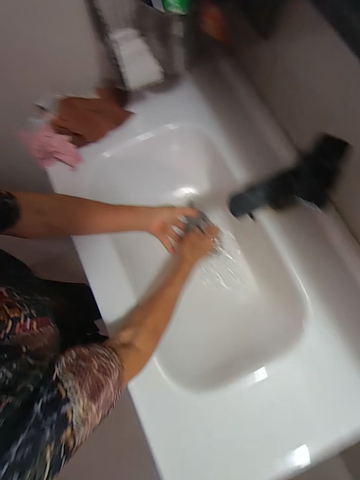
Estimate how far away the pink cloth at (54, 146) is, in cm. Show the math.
Edge pixels: (20, 134), (81, 160)
True size ≈ 13.2 cm
Size in the image = √((81 − 20)² + (160 − 134)²) = 66 px
Focal length ≈ 230 px
Distance from the camera = focal length × true size ÷ size in the image = 230 × 13.2 ÷ 66 = 46.0 cm
